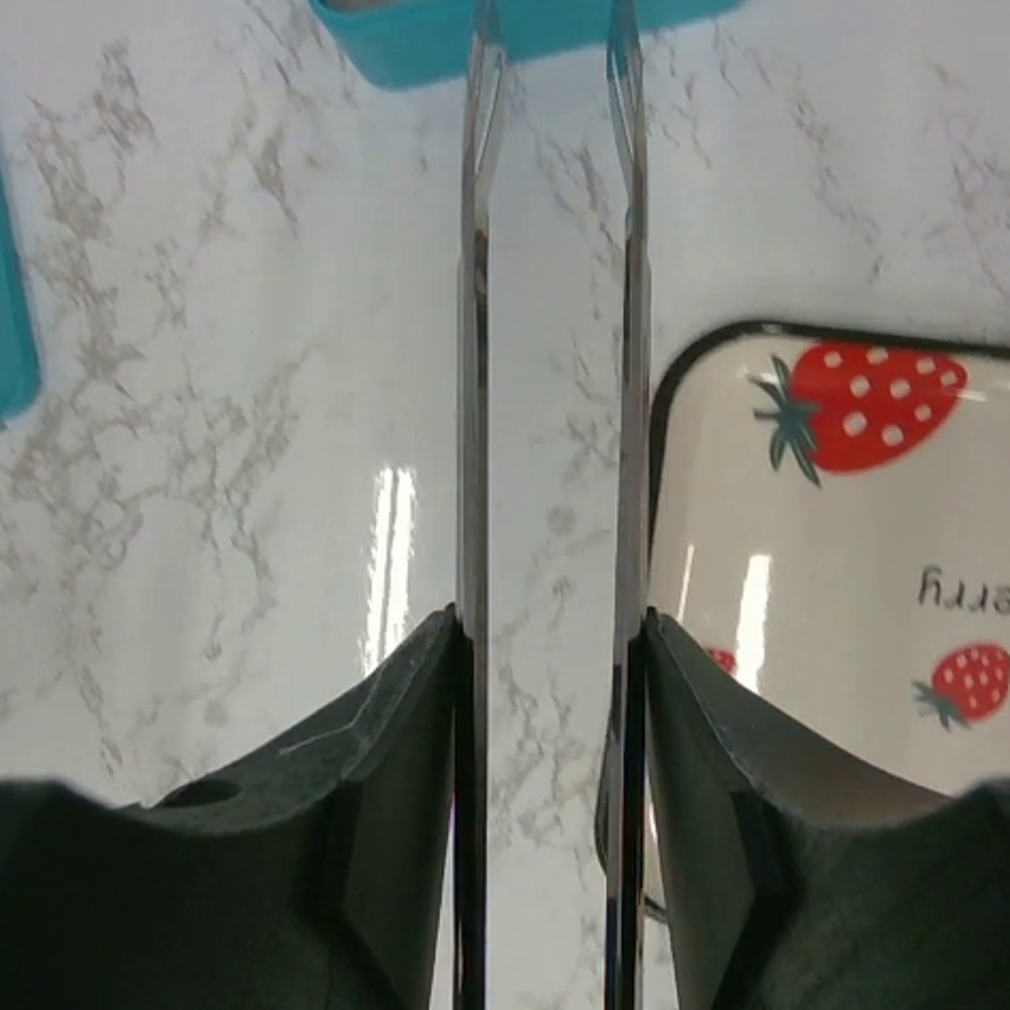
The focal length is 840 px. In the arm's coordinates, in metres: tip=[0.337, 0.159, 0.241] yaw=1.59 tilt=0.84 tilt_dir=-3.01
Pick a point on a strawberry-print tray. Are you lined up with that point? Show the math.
Strawberry-print tray: at (951, 549)
Spot straight below the gripper: (617, 546)
Error right in the picture ≈ 0.144 m
Error up in the picture ≈ -0.001 m
Picture right, in the arm's axes = (cos(yaw), sin(yaw)) = (cos(1.59), sin(1.59)) = (-0.019, 1.000)
Picture up, in the arm's axes = (-sin(yaw), cos(yaw)) = (-1.000, -0.019)
Move = error right × picture right + error up × picture up = 0.144 × (-0.019, 1.000) + (-0.001) × (-1.000, -0.019) = (-0.002, 0.144) m
Target = tip + move = (0.337, 0.159) + (-0.002, 0.144) = (0.335, 0.303) m
Distance to move = √((-0.002)² + 0.144²) = 0.144 m
Lined up (within 0.02 m)? 0.144 ≥ 0.02, so no
